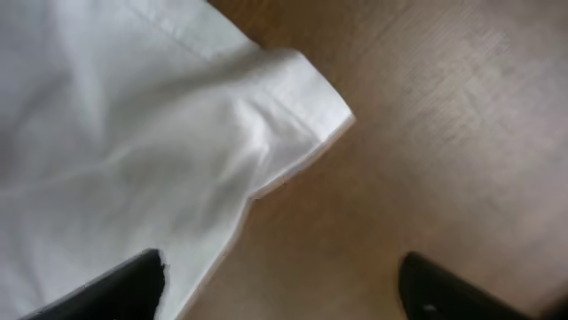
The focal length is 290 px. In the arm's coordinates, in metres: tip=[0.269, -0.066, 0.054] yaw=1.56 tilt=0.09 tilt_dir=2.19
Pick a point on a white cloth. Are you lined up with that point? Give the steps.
White cloth: pixel (161, 118)
Where the gripper would land: (273, 180)
Offset right in the picture ≈ -0.053 m
Offset up in the picture ≈ 0.034 m
Picture right, in the arm's axes = (cos(yaw), sin(yaw)) = (cos(1.56), sin(1.56)) = (0.011, 1.000)
Picture up, in the arm's axes = (-sin(yaw), cos(yaw)) = (-1.000, 0.011)
Move = offset right · picture right + offset up · picture up = -0.053 · (0.011, 1.000) + 0.034 · (-1.000, 0.011) = (-0.035, -0.053) m
Target = tip + move = (0.269, -0.066) + (-0.035, -0.053) = (0.234, -0.119) m
Length of the move = √((-0.035)² + (-0.053)²) = 0.064 m
Lined up (within 0.02 m)? 0.064 ≥ 0.02, so no
